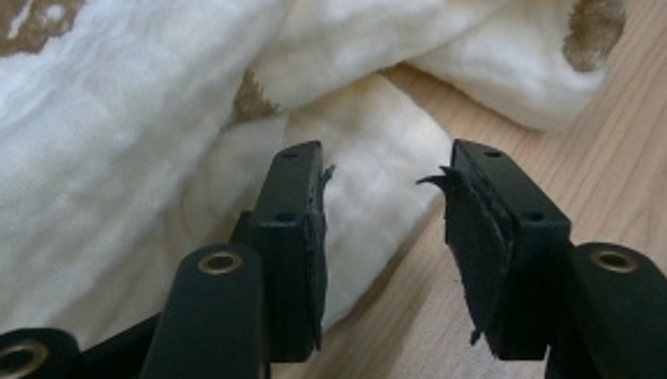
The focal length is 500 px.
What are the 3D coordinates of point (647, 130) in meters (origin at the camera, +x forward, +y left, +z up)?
(0.141, -0.091, 0.017)

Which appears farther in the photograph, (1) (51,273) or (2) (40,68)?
(2) (40,68)

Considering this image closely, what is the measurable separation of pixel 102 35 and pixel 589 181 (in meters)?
0.131

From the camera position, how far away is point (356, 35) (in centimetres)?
11.8

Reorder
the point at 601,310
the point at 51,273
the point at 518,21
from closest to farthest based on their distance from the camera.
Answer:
the point at 601,310, the point at 51,273, the point at 518,21

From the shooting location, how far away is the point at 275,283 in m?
0.075

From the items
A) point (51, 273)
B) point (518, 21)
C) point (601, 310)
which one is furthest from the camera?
point (518, 21)

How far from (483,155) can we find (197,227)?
5.9 centimetres

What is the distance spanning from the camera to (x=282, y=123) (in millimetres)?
116

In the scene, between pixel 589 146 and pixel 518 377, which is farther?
pixel 589 146

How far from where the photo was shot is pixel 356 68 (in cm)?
12.2

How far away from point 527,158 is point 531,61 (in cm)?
2.5

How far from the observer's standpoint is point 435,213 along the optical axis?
4.82 inches

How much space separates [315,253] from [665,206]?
105 millimetres

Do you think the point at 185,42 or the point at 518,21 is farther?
the point at 518,21

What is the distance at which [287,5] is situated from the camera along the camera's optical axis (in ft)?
0.361

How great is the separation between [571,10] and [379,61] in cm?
4.9

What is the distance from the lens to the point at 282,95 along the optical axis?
11.5 cm

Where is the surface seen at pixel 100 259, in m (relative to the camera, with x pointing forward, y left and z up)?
(0.104, 0.048, -0.014)

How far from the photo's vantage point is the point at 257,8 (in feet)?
0.350

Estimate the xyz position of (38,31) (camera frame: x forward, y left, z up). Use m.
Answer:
(0.133, 0.077, 0.041)

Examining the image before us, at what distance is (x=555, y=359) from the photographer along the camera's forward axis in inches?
2.89

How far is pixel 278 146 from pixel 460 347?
0.196ft
